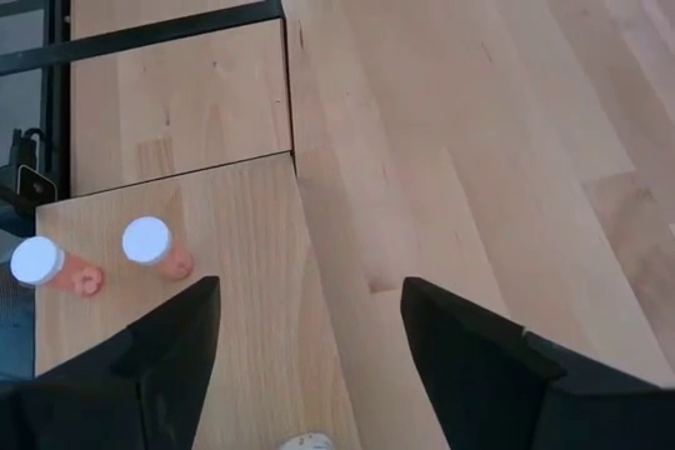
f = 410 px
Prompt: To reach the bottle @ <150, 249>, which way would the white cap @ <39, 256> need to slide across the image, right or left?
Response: Right

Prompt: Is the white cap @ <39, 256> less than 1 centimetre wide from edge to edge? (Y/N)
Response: N

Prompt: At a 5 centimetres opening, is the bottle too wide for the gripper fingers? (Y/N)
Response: N

